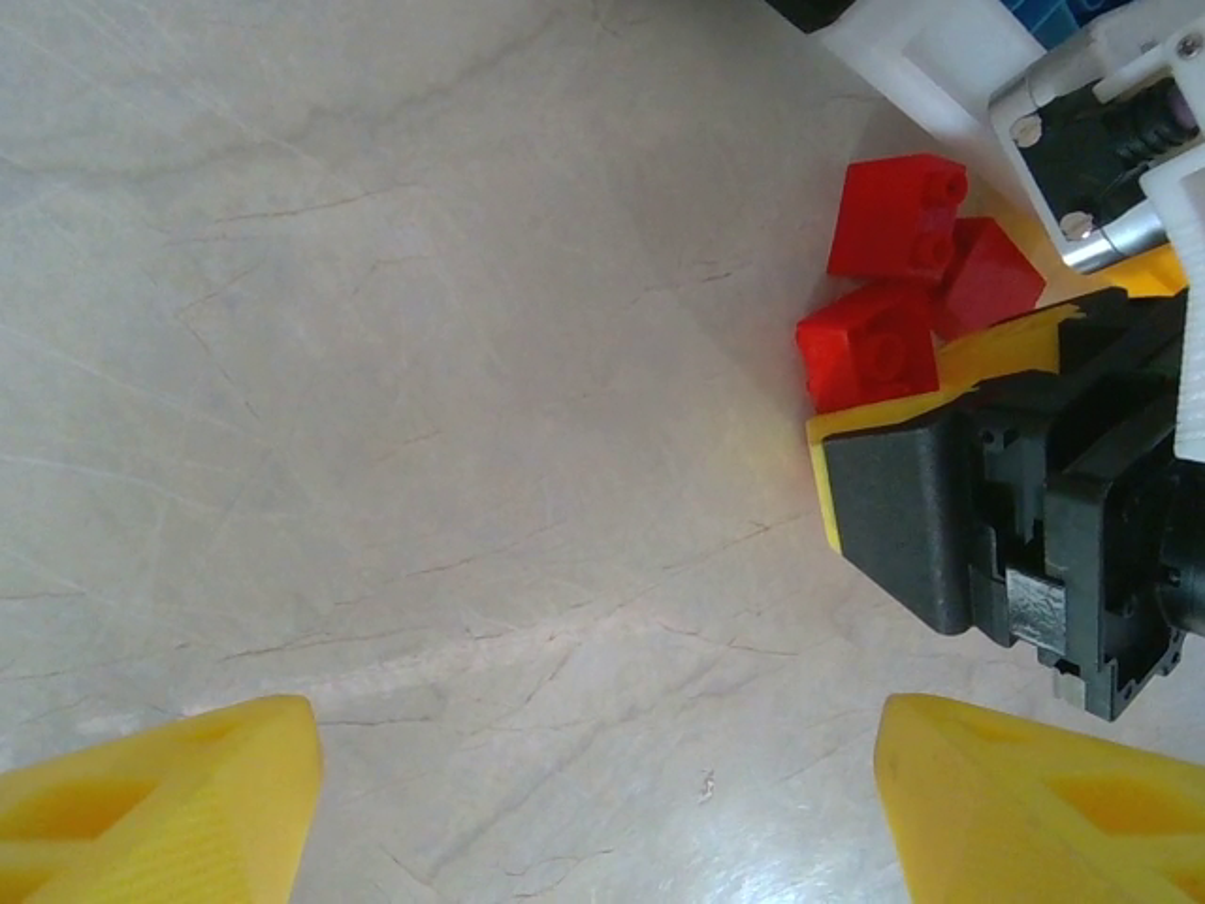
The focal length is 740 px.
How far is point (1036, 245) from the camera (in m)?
0.256
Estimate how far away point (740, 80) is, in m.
0.194
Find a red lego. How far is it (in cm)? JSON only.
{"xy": [900, 202], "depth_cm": 19.9}
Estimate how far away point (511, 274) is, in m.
0.179
